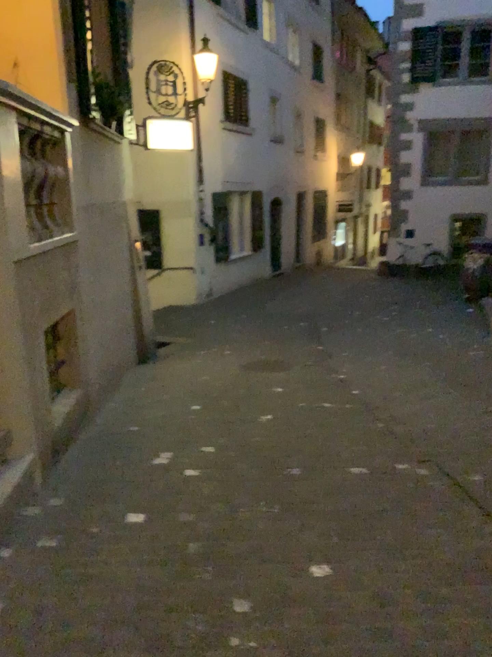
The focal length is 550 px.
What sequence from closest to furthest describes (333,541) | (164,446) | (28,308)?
(333,541), (28,308), (164,446)

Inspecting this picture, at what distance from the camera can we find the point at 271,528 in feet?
9.22

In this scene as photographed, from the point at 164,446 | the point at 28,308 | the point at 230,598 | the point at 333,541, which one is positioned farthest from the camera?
the point at 164,446

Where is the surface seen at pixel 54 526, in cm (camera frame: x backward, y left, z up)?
(-280, 98, -104)

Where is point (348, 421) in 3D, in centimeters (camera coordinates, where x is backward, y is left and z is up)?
(-461, -87, -84)

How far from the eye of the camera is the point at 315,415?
15.5 ft

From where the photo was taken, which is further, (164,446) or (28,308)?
(164,446)

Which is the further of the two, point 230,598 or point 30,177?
point 30,177

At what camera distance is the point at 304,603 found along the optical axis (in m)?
2.22

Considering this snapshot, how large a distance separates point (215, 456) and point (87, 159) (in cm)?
282

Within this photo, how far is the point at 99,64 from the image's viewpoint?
15.3 feet

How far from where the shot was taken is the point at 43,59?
13.5ft

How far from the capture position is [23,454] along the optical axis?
120 inches

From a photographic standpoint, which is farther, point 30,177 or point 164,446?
point 164,446

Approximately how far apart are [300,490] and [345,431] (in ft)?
3.92

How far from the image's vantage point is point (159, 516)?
2930 millimetres

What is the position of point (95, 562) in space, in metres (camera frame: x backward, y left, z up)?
(-2.49, 0.68, -1.09)

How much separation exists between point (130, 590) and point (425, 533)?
1479 millimetres

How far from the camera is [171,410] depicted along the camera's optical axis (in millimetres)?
4828

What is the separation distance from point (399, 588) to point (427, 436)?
6.88ft

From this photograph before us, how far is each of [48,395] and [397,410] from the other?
2935 mm

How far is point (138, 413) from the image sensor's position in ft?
15.6

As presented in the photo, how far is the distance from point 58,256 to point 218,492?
1968 mm
